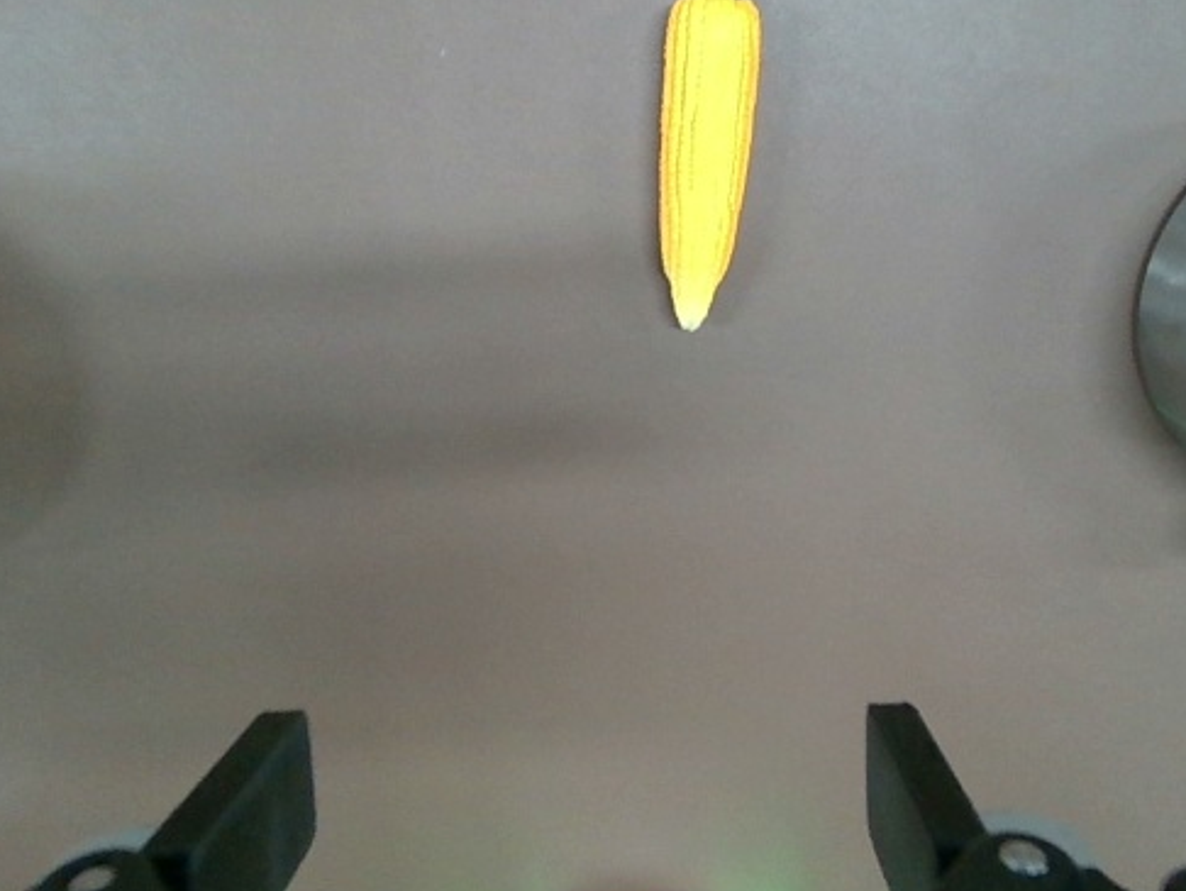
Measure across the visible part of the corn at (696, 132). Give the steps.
Actual span ≈ 4.7 cm
Endpoints: (662, 130), (750, 136)
Apparent span = √((750 − 662)² + (136 − 130)²) = 88 px
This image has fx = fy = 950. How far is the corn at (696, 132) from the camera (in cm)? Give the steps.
Distance from the camera = focal length × actual span / apparent span = 950 × 4.7 / 88 = 50.7 cm
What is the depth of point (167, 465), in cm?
60.0
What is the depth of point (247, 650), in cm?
63.4
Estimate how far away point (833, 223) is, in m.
0.549
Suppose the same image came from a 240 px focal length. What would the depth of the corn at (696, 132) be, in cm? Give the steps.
Distance from the camera = focal length × actual span / apparent span = 240 × 4.7 / 88 = 12.8 cm
